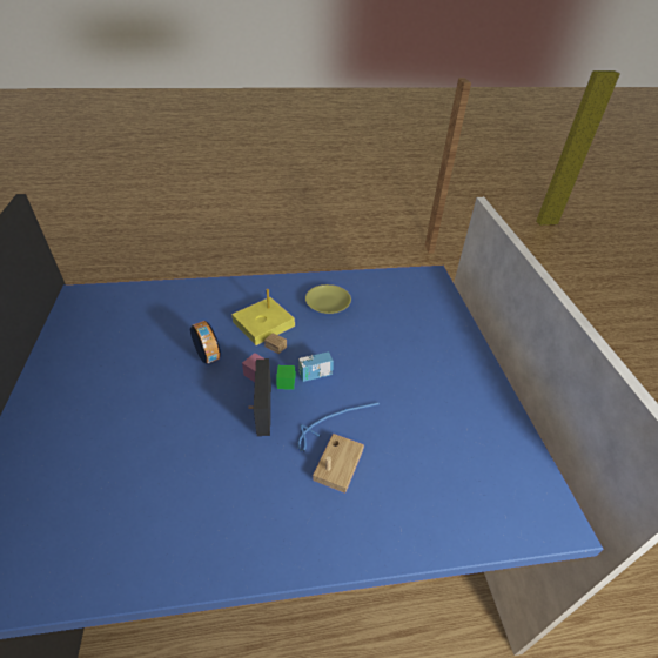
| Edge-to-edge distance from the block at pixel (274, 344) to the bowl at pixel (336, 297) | 120mm |
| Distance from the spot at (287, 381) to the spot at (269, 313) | 213mm |
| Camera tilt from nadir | 48° |
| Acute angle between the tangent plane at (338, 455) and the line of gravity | 90° |
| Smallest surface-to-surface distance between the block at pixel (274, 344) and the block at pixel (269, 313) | 8mm |
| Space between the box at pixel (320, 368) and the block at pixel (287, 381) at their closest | 11mm |
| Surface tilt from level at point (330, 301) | 1° |
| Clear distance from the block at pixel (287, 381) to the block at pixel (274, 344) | 64mm |
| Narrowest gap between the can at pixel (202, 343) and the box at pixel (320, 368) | 162mm |
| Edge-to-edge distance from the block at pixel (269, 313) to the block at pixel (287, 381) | 106mm |
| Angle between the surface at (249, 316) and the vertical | 89° |
